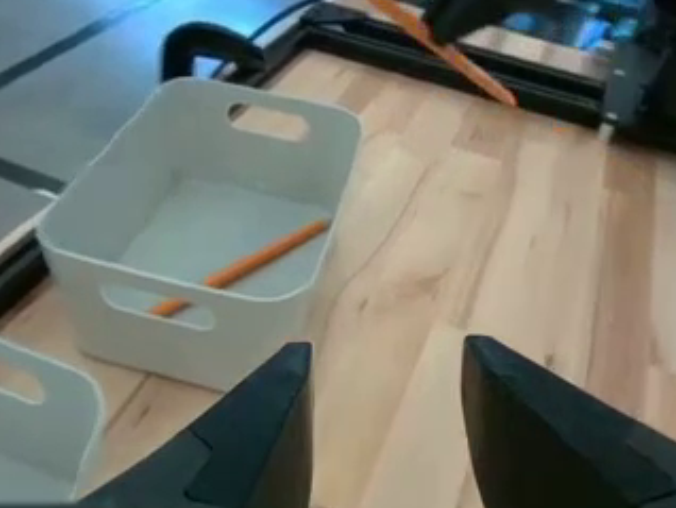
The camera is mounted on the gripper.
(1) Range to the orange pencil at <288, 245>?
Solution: About 0.459 m.
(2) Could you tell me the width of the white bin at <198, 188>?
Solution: About 0.168 m.
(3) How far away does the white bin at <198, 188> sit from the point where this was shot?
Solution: About 0.505 m.
